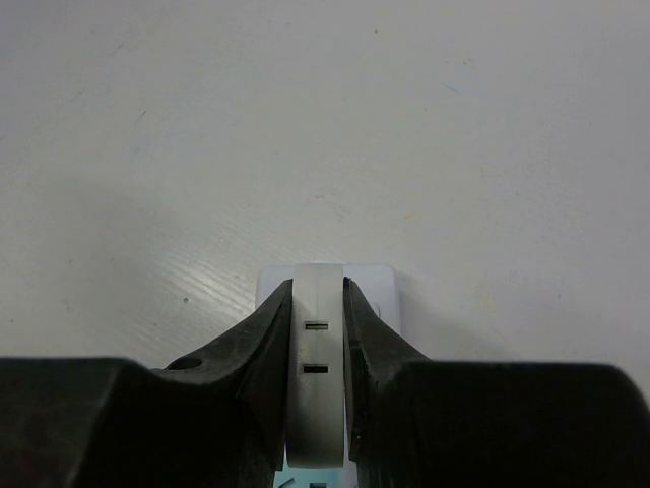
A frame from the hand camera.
Input: Which one is more in the foreground, the point at column 632, row 243 or the point at column 187, row 72?
Output: the point at column 632, row 243
Input: Tell me whether the point at column 400, row 289 is closer to the camera than the point at column 325, row 34. Return a boolean.
Output: true
Input: Camera-to-point at column 361, row 80 range?
Output: around 318 millimeters
Input: What's the camera depth reading for the point at column 509, row 82?
Output: around 310 millimeters
